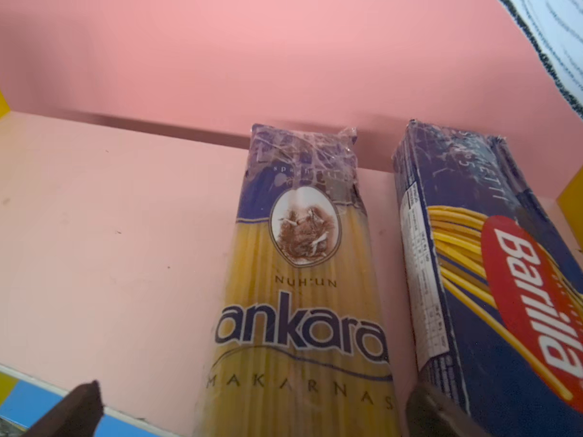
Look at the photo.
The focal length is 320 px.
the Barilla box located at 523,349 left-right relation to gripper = right
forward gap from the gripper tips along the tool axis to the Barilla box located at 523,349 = 0.019m
